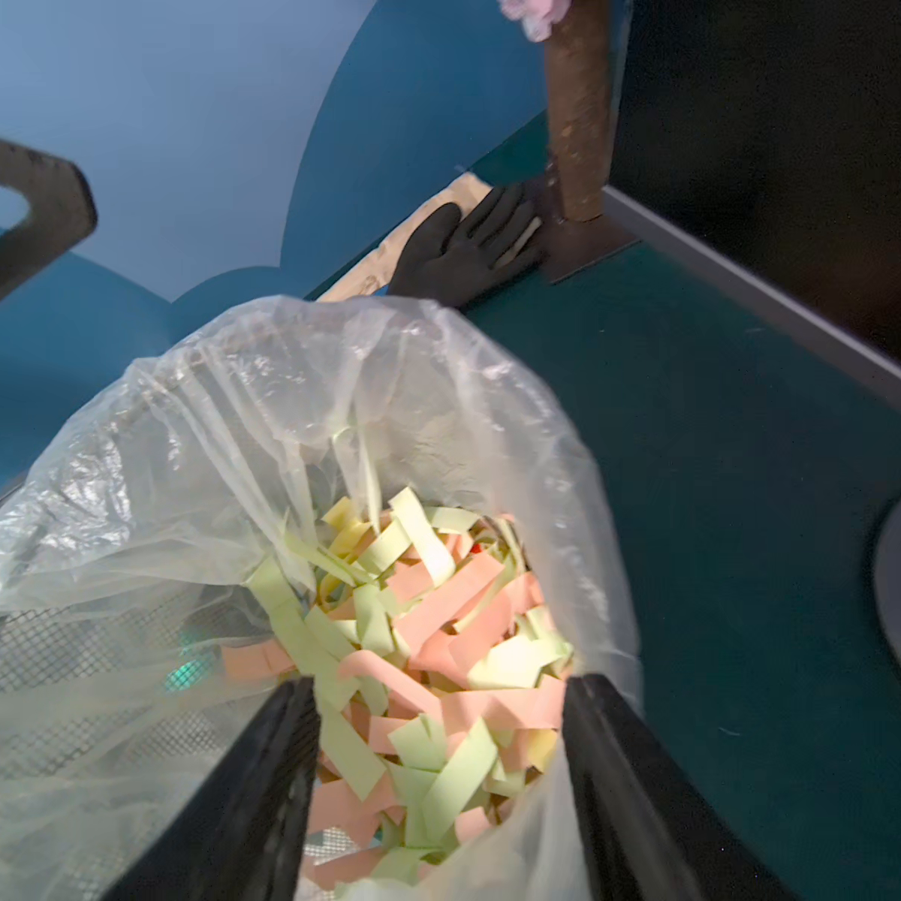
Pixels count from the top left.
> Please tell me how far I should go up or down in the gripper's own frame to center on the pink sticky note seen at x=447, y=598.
146 millimetres down
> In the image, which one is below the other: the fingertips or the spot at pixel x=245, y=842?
the spot at pixel x=245, y=842
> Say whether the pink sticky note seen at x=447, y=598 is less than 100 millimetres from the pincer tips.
no
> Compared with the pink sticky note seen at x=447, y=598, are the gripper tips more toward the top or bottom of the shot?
bottom
